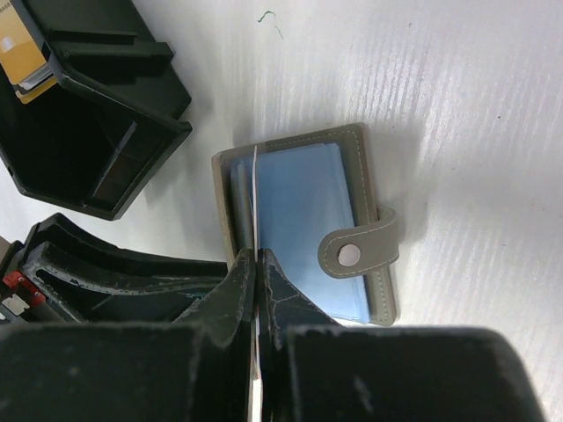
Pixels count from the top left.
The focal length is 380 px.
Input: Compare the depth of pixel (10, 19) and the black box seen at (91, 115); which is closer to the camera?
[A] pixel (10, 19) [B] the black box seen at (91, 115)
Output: [A]
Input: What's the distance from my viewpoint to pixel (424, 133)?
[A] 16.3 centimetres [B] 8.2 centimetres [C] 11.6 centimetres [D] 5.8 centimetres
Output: [A]
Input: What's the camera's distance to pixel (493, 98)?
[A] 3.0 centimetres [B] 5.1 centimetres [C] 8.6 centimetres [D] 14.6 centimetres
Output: [D]
